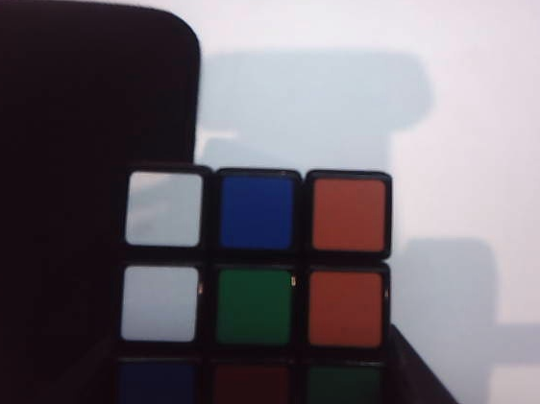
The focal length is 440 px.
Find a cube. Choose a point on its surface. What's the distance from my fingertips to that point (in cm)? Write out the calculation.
Where the fingertips would meet: pixel (259, 342), depth ≈ 9.6 cm
Cube: pixel (255, 285), depth ≈ 9.5 cm
Ahead = object depth − fingertip depth = 9.5 − 9.6 = -0.1 cm
Right of the fingertips ≈ -0.1 cm
Down from the fingertips ≈ -1.3 cm
Straight-line distance = √(ahead² + right² + down²) = √((-0.1)² + (-0.1)² + (-1.3)²) = 1.3 cm
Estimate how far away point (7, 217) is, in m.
0.15
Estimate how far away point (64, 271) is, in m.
0.15
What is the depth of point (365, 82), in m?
0.16
